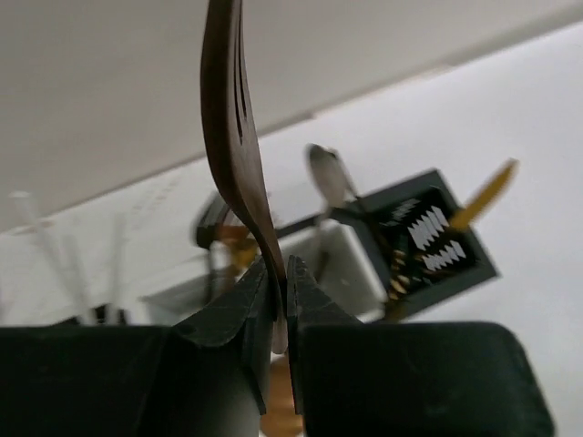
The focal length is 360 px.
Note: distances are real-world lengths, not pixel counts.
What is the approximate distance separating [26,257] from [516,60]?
71.0 cm

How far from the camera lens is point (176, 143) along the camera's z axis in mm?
410

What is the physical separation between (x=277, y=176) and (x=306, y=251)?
16.3 cm

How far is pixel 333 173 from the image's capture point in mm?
249

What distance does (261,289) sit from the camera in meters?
0.103

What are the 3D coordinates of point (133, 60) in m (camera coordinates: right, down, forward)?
(-0.131, -0.132, 0.287)

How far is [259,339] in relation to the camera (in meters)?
0.083

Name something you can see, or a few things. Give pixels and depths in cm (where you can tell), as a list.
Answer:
- copper fork (232, 137)
- silver spoon (330, 173): 25.0 cm

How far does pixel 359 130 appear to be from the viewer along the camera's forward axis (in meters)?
0.477

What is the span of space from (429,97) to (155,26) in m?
0.376

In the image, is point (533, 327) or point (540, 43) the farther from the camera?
point (540, 43)

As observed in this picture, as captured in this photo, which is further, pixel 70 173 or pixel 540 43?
pixel 540 43

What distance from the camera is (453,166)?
46.5 centimetres

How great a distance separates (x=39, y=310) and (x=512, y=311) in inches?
21.04

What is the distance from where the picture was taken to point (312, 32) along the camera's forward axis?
1.140ft

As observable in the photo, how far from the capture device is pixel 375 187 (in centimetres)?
45.2

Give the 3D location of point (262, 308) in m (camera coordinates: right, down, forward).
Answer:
(-0.008, 0.022, 0.093)

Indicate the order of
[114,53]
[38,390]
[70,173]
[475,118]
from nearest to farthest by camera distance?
[38,390] < [114,53] < [70,173] < [475,118]
